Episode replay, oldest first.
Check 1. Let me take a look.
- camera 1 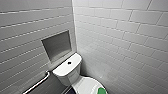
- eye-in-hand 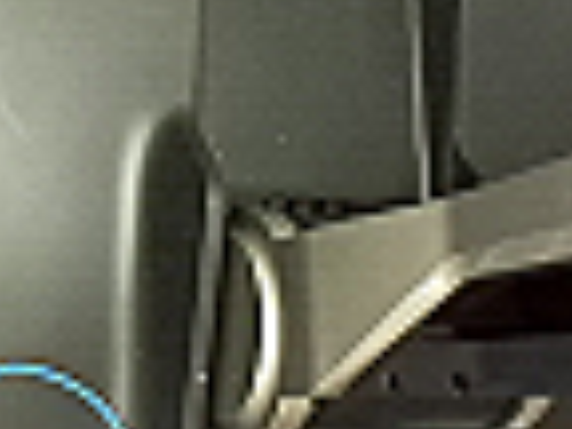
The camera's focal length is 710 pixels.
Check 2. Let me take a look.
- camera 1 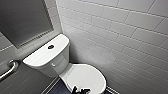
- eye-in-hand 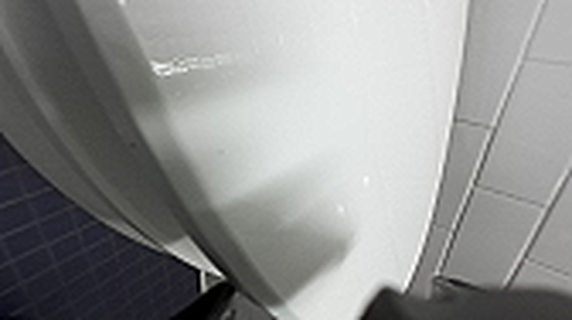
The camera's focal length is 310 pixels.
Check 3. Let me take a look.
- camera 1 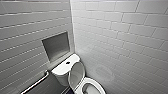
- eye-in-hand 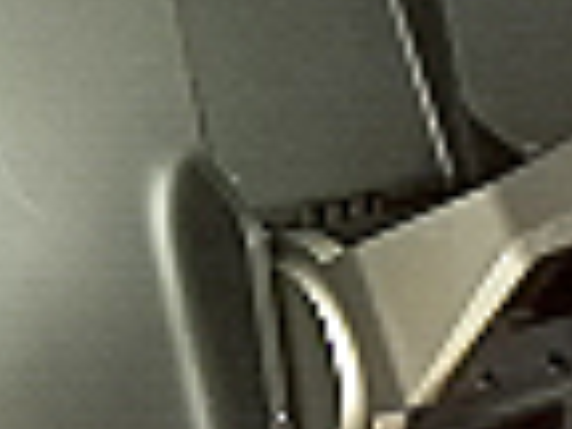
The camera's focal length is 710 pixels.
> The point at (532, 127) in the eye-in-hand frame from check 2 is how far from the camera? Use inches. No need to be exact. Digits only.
15
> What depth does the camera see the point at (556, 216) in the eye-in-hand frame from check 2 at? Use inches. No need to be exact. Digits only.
15
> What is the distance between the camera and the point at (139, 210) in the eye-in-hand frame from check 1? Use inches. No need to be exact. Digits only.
15
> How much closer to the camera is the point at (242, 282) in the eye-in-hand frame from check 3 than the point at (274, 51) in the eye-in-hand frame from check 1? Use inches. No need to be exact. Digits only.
5
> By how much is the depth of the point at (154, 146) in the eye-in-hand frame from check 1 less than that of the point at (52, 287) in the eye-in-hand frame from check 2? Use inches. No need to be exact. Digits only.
7
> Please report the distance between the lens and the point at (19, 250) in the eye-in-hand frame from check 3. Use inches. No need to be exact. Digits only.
14
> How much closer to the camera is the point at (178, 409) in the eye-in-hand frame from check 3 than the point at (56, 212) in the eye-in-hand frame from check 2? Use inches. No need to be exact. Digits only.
7
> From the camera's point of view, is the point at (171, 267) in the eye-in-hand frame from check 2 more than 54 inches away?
No.
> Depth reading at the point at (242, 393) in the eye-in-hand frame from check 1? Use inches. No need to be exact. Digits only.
14
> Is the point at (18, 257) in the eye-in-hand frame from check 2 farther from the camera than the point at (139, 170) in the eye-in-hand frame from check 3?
Yes.
